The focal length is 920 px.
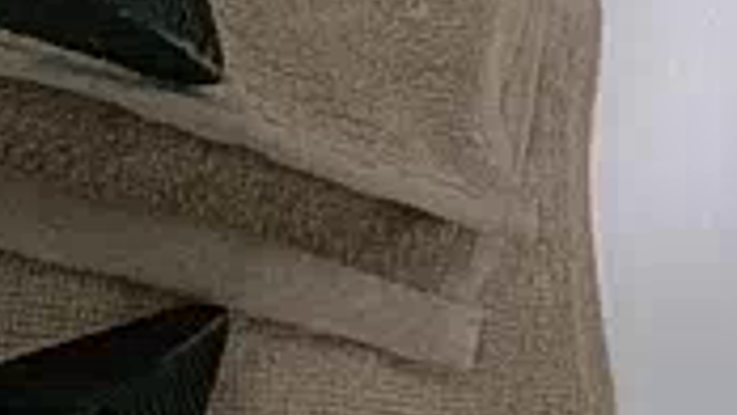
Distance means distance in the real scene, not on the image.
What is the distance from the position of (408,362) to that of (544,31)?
10.6 cm

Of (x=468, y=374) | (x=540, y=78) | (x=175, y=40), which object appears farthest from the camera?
(x=540, y=78)

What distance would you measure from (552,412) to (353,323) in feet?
0.177

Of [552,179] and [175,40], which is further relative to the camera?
[552,179]

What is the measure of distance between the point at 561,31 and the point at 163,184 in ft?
0.404

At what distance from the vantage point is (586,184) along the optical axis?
25.0 centimetres

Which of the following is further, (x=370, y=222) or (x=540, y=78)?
(x=540, y=78)

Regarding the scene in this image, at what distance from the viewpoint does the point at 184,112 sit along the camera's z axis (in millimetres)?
202

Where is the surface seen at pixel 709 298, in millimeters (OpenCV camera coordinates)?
(100, 27, 258)

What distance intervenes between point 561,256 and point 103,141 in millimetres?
113

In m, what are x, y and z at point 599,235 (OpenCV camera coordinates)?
(0.065, 0.008, 0.254)

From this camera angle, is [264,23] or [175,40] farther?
[264,23]

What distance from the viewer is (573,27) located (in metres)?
0.266

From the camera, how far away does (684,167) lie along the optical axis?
27.1 cm

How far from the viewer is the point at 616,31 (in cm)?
28.1

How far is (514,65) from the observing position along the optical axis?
0.825ft

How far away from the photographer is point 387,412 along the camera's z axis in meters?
0.210

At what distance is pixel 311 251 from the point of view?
21.6 centimetres

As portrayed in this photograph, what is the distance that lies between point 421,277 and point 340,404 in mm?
36

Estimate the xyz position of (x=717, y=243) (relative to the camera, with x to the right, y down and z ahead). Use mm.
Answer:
(105, 11, 265)

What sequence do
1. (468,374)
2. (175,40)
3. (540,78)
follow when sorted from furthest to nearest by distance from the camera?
(540,78)
(468,374)
(175,40)

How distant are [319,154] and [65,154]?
52 mm

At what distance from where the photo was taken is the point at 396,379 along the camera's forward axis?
21.4cm
